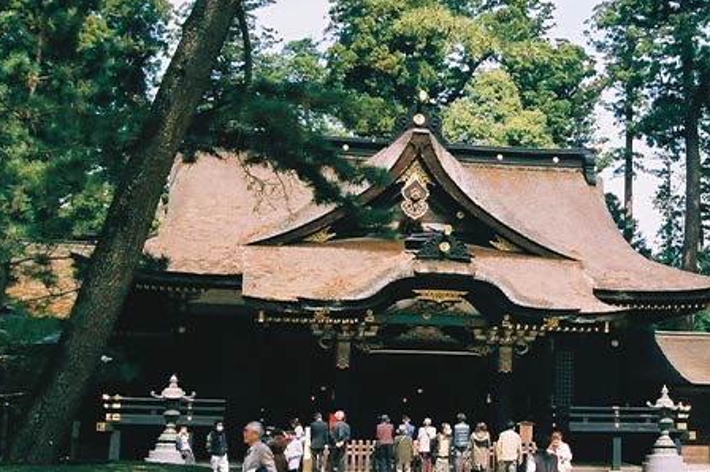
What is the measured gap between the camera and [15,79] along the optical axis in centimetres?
1191

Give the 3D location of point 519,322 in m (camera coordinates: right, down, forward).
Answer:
(3.58, 1.89, 21.24)

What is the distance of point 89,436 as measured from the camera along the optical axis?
2218 centimetres

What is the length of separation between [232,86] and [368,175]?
6.67ft

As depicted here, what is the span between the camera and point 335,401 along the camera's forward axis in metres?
21.4

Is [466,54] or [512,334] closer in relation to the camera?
[512,334]

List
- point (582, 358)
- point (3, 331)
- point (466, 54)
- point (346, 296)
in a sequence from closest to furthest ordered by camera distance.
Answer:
point (3, 331) → point (346, 296) → point (582, 358) → point (466, 54)

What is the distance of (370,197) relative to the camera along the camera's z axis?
73.6 feet

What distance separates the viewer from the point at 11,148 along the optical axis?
11392 millimetres

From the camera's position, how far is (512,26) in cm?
4383

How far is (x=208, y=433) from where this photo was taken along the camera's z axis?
69.5ft

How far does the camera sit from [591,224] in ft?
91.4

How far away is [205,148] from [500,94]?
31.6 m

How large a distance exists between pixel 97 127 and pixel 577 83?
133 feet

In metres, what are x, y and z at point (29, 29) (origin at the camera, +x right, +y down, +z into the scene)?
(-4.23, -2.69, 12.82)

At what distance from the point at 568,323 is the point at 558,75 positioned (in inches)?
1064

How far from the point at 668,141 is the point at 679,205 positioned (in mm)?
10384

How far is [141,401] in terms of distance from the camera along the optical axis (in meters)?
20.6

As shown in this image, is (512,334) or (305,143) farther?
(512,334)

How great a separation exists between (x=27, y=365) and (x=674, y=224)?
50.3 m

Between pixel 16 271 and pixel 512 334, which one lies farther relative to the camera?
pixel 512 334

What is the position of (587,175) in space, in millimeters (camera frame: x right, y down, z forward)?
(7200, -1892, 30110)

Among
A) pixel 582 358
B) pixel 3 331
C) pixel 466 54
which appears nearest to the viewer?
pixel 3 331
